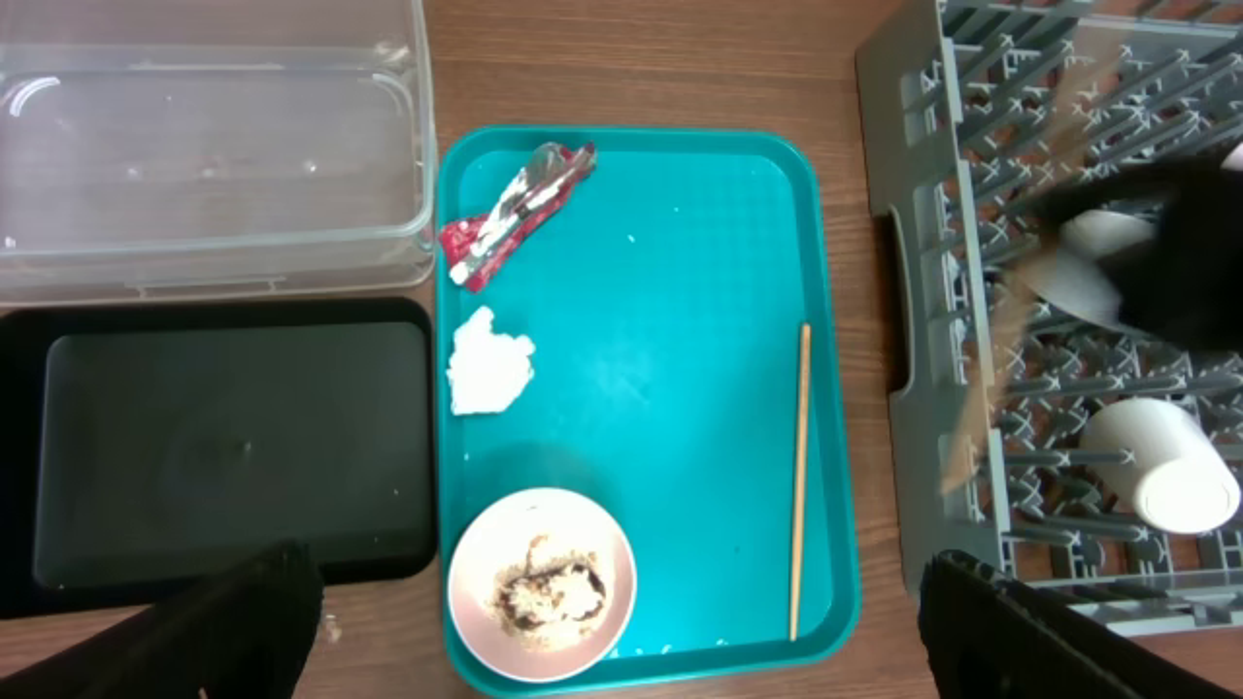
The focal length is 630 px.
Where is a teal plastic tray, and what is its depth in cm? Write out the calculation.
Location: (663, 288)
Endpoints: (438, 415), (839, 394)
Size in pixels = sqrt((839 - 438)^2 + (415 - 394)^2) = 402 px
Physical size ≈ 30.5 cm
Distance = focal length * physical size / size in pixels = 630 * 30.5 / 402 = 47.8 cm
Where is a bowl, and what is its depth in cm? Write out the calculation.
Location: (550, 513)
Endpoints: (475, 652), (611, 517)
Size in pixels = sqrt((611 - 475)^2 + (652 - 517)^2) = 192 px
Physical size ≈ 12.0 cm
Distance = focal length * physical size / size in pixels = 630 * 12.0 / 192 = 39.4 cm
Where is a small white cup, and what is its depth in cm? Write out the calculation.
Location: (1175, 484)
Endpoints: (1125, 501), (1200, 431)
Size in pixels = sqrt((1200 - 1125)^2 + (501 - 431)^2) = 103 px
Physical size ≈ 7.4 cm
Distance = focal length * physical size / size in pixels = 630 * 7.4 / 103 = 45.3 cm
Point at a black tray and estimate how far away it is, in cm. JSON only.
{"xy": [218, 426], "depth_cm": 43.1}
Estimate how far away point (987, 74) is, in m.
0.561
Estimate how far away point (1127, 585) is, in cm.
49.7
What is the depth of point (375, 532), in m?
0.436
